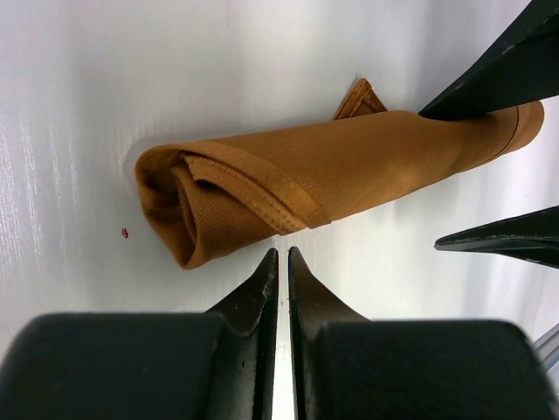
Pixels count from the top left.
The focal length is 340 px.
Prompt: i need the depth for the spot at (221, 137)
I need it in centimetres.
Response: Around 12.3 cm.

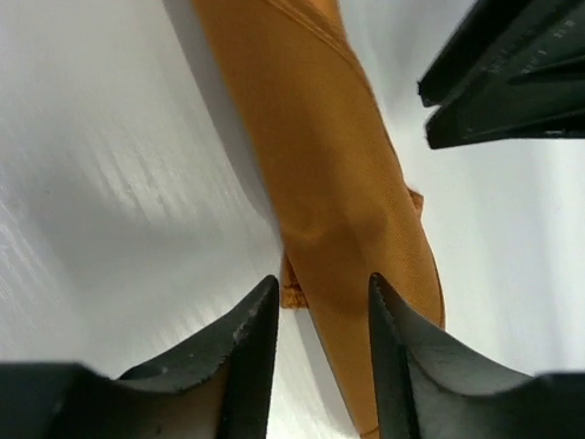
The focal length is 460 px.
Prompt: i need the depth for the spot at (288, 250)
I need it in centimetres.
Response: Around 16.7 cm.

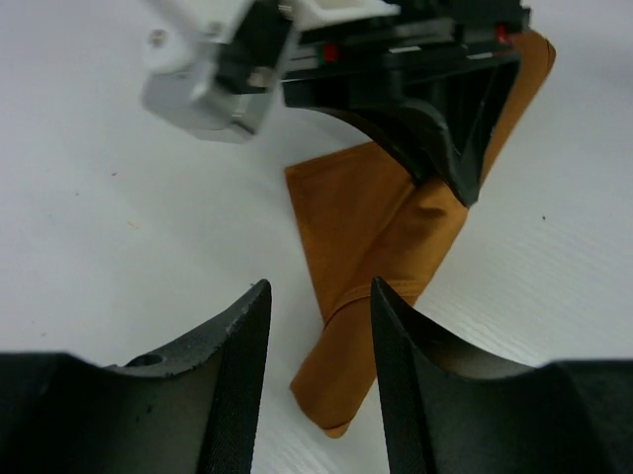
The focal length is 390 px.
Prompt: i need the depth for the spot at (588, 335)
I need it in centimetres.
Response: Around 20.9 cm.

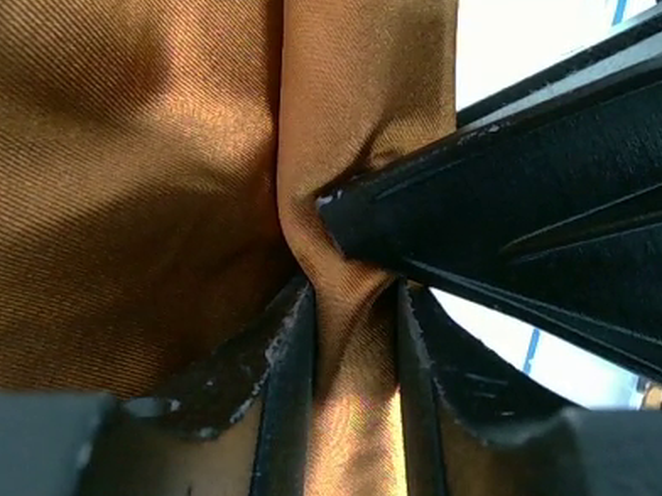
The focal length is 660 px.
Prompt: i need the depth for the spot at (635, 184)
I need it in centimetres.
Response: Around 10.6 cm.

